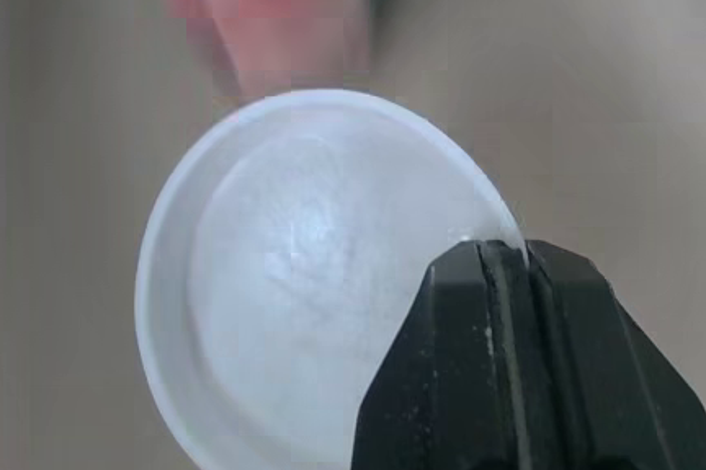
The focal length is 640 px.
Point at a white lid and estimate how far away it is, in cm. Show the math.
Location: (301, 224)
Opposite edges: (188, 452), (410, 112)
Size in the image = √((410 - 188)² + (452 - 112)²) = 406 px
Actual size ≈ 6.5 cm
Depth = focal length · actual size / size in the image = 640 · 6.5 / 406 = 10.2 cm
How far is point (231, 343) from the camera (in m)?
0.108
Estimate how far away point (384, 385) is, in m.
0.064
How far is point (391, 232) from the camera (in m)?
0.109
